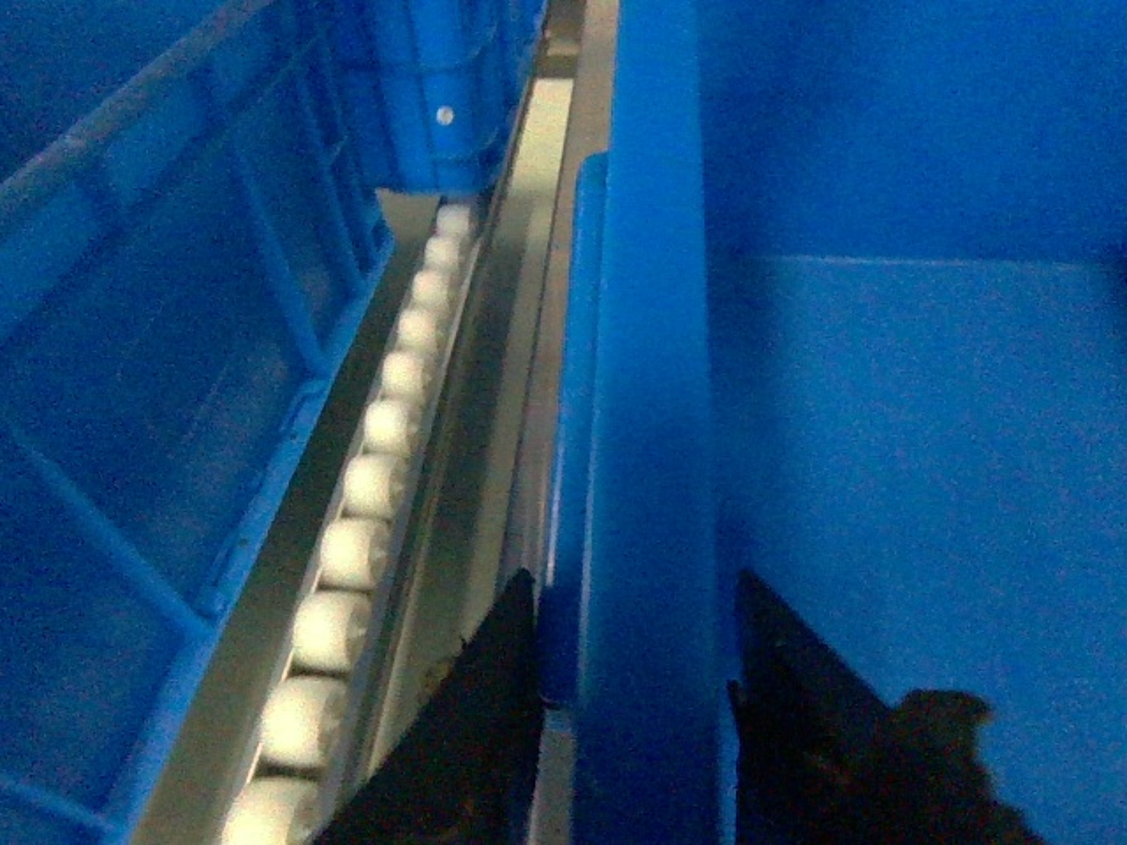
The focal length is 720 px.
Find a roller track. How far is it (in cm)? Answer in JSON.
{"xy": [379, 529], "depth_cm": 31.6}
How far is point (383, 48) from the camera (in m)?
0.372
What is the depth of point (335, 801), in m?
0.253
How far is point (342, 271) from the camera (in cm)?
37.3
